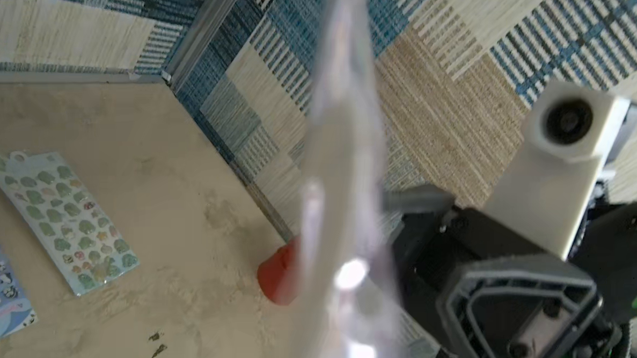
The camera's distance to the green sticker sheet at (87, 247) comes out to 467 mm.
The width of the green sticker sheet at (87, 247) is 85 mm.
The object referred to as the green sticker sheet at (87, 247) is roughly 197 mm long.
